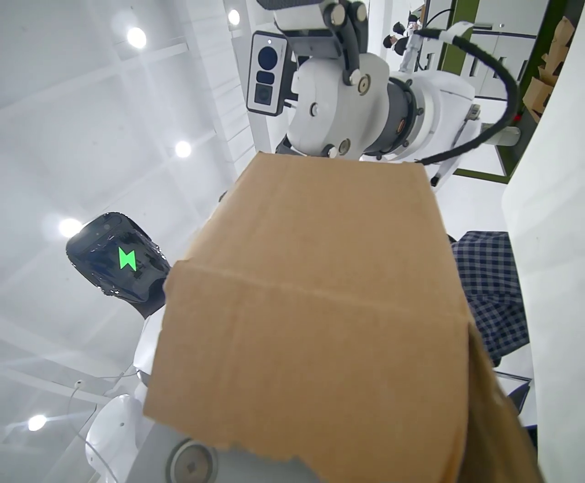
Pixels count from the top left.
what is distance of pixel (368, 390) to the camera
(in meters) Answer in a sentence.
The estimated depth of pixel (368, 390) from the camera is 0.039 meters.

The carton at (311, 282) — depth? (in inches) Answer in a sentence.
Relative to the camera, the carton at (311, 282) sits at a depth of 2.0 inches.

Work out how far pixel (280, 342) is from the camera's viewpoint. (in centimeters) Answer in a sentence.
Pixel (280, 342) appears at a camera distance of 4.4 centimeters.

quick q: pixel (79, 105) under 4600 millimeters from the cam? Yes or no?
yes

